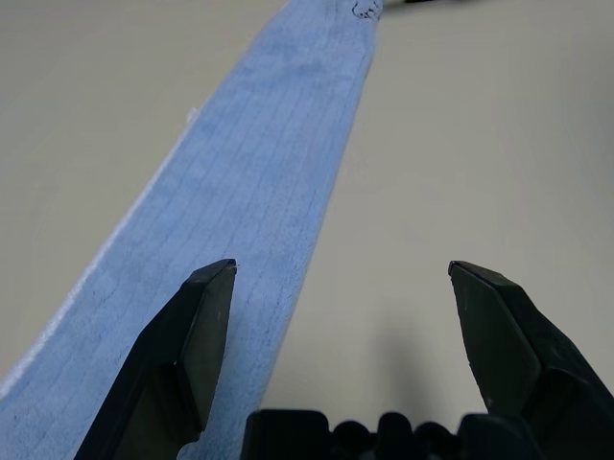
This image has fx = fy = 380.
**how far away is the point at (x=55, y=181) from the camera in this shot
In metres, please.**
Measured from the camera, the point at (x=55, y=181) is 0.280 metres away.

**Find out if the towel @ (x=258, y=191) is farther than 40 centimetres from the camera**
no

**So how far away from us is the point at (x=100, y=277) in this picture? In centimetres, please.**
In camera coordinates, the point at (x=100, y=277) has a depth of 21.8 centimetres.

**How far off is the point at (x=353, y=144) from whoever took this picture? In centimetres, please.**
Measured from the camera, the point at (x=353, y=144) is 26.2 centimetres away.

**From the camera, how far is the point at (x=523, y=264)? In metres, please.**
From the lens, the point at (x=523, y=264) is about 0.194 metres away.

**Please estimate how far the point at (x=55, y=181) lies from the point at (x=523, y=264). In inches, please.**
Measured in 3D, the distance from the point at (x=55, y=181) to the point at (x=523, y=264) is 12.4 inches.

